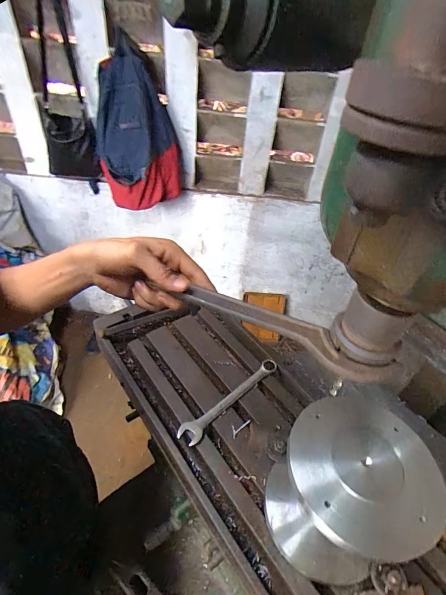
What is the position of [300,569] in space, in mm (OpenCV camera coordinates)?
(96, 339, 406)

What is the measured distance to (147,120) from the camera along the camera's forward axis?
3.795 ft

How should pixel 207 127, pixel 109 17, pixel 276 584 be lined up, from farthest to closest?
pixel 207 127 → pixel 109 17 → pixel 276 584

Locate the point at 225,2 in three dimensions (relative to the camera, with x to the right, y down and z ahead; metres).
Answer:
(0.002, -0.204, 0.225)

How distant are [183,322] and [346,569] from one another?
48.0 centimetres

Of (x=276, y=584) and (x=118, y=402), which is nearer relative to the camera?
(x=276, y=584)

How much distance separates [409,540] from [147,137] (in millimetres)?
1262

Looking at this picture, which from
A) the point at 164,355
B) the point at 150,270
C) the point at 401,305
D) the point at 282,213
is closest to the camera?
the point at 401,305

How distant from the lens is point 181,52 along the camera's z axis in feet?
3.474

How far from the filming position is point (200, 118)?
4.050 ft

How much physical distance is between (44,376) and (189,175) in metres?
1.110

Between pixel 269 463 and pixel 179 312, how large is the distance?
1.201 ft

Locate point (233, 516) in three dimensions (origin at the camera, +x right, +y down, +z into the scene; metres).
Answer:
(0.015, 0.310, 0.460)

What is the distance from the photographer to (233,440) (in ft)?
1.699

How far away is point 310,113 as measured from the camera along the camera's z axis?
122.0 centimetres

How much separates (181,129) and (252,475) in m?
1.170

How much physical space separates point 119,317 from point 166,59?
0.899 meters

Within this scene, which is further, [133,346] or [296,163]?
[296,163]

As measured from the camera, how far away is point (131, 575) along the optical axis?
49.9cm

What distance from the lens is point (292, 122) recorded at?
1212 mm

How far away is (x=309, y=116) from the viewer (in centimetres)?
123.5

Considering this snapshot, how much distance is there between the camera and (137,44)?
108.4cm

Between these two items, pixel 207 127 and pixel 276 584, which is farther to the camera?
pixel 207 127
